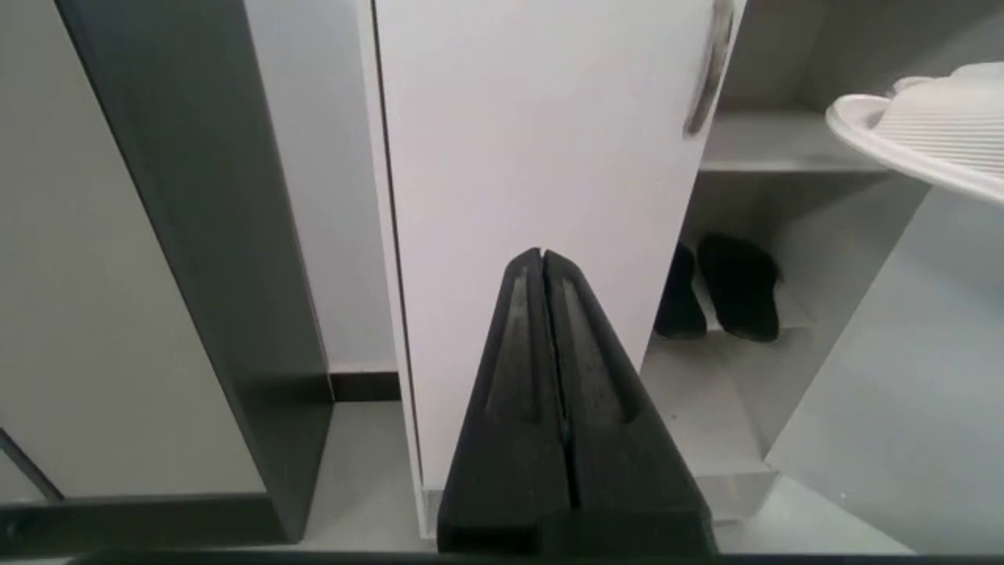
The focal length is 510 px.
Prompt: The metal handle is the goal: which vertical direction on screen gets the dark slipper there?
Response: Up

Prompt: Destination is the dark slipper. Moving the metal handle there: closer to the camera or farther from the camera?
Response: Farther

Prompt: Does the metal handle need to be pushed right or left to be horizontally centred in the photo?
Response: Left

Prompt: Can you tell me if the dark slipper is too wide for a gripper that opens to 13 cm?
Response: No

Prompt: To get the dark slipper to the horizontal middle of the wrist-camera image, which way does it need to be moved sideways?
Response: Left

